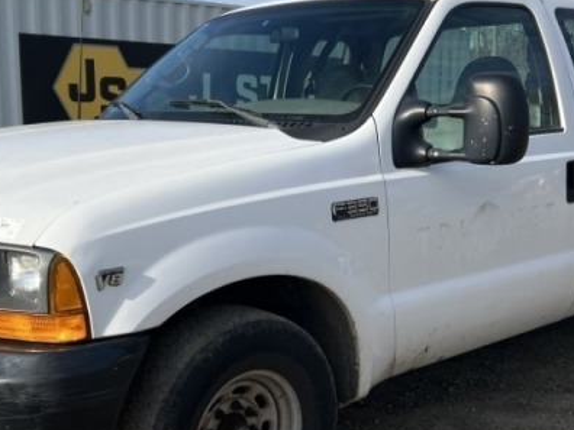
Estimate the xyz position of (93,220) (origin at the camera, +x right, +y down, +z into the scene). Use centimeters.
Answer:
(-54, 2, 256)

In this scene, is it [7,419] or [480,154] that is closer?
[7,419]

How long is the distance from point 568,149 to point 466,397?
1.37 meters

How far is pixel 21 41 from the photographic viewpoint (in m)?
10.4

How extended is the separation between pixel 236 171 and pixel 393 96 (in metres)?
0.78

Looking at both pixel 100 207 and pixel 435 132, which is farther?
pixel 435 132

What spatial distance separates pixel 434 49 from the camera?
3.61 m

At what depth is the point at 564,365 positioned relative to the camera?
17.1 feet

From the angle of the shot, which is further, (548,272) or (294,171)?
(548,272)

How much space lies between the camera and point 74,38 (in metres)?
10.9

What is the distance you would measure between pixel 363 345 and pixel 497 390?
174cm

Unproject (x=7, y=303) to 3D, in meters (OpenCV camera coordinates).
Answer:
(-0.79, 0.25, 2.58)

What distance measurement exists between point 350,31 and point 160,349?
5.56 feet

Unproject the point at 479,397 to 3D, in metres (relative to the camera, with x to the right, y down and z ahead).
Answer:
(0.98, 0.93, 4.66)

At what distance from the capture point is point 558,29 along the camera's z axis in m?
4.32

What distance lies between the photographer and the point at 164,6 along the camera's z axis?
11575 mm

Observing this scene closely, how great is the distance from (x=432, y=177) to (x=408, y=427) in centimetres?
136

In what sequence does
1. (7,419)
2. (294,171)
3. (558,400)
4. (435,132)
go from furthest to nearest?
1. (558,400)
2. (435,132)
3. (294,171)
4. (7,419)

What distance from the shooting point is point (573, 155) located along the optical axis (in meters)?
4.15

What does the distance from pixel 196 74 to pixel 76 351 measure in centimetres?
187

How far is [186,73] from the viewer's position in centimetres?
416

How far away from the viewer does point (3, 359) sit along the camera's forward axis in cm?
251

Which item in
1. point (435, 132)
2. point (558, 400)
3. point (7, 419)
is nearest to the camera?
point (7, 419)
